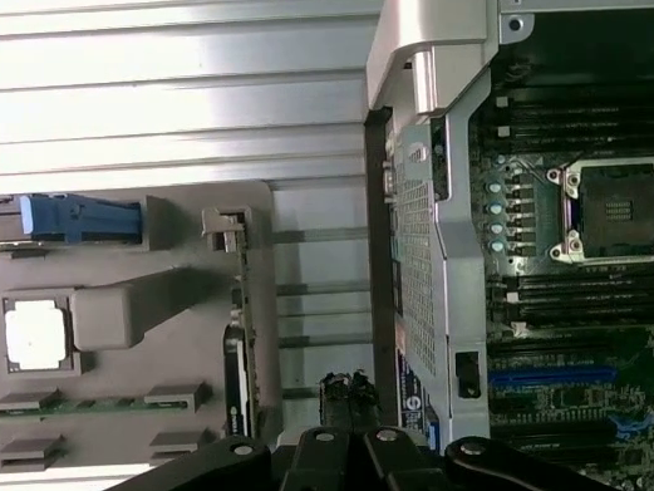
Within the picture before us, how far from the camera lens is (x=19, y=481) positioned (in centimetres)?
37.8

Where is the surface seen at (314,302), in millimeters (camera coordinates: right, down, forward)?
(-10, 43, 374)

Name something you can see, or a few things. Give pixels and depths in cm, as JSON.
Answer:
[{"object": "gpu", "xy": [237, 369], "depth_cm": 29.3}]

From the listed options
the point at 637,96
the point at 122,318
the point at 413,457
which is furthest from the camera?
the point at 637,96

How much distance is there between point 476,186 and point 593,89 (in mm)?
107

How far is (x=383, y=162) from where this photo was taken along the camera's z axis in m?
0.350

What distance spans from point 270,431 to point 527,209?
24.1 centimetres

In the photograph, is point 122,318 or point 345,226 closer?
point 122,318

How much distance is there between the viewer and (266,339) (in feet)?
1.215

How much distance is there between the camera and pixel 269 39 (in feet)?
1.197

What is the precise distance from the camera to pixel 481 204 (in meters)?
0.353

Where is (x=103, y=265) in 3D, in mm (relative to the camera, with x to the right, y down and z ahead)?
(-166, 15, 364)

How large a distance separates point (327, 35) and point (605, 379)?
1.063 ft

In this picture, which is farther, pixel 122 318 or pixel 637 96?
pixel 637 96

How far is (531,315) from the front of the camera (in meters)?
0.352

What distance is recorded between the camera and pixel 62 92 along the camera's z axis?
1.206 feet

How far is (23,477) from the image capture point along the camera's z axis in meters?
0.378

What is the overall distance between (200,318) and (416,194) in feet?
0.647
